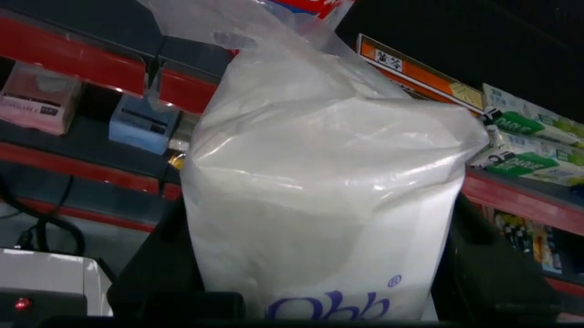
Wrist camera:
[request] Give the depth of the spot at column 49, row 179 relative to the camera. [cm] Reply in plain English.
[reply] Depth: 90.4 centimeters.
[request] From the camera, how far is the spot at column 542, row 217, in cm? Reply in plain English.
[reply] Approximately 45.1 centimeters.
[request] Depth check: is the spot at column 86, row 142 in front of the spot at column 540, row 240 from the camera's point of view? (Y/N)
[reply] Y
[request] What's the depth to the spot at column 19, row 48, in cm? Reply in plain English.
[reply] That's 27.8 centimeters.
